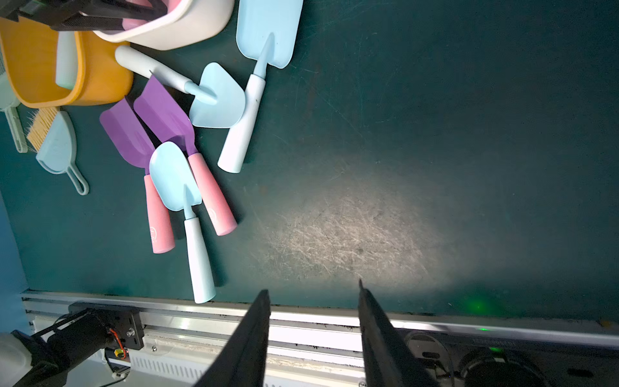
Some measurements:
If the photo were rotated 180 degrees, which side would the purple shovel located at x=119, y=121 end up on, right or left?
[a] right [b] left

a

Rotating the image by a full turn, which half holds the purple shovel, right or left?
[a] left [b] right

a

